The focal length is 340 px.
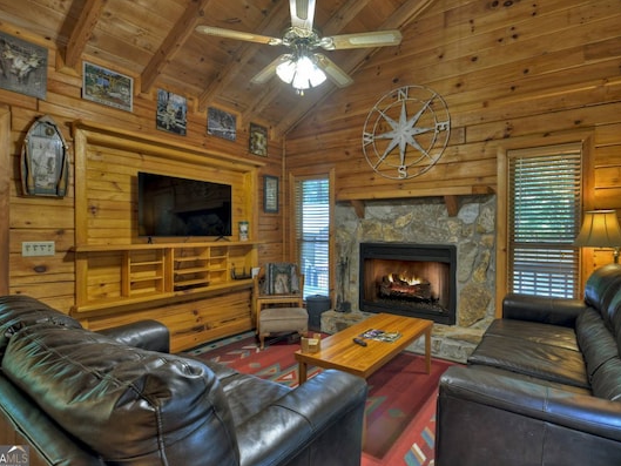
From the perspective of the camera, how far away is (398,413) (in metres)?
2.36

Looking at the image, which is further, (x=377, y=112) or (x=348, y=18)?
(x=377, y=112)

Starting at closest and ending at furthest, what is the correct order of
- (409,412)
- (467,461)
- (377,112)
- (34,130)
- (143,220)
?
1. (467,461)
2. (409,412)
3. (34,130)
4. (143,220)
5. (377,112)

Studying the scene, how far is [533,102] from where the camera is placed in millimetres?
3173

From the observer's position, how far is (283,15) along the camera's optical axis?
3442mm

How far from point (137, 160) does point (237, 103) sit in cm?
145

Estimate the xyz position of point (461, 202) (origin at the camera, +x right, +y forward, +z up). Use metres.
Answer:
(1.65, 3.60, 0.33)

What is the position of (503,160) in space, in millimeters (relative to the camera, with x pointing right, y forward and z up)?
(1933, 3285, 729)

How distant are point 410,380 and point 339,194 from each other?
7.63 ft

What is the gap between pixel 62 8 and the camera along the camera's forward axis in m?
2.81

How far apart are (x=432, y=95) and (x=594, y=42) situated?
1.47m

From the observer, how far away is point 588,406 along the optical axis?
1168mm

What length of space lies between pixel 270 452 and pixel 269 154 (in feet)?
13.9

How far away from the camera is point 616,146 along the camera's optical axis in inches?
110

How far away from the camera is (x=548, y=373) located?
70.9 inches

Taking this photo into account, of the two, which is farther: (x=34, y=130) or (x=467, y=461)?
(x=34, y=130)

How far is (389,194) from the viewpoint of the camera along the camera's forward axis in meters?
3.84

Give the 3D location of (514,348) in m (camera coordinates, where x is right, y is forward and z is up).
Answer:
(1.33, 2.12, -0.74)

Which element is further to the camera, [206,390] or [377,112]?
[377,112]

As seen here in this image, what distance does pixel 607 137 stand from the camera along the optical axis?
2.82 metres

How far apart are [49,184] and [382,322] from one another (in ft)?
9.69

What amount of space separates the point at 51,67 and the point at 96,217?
125 cm

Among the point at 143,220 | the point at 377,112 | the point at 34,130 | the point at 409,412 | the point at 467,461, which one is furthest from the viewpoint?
the point at 377,112
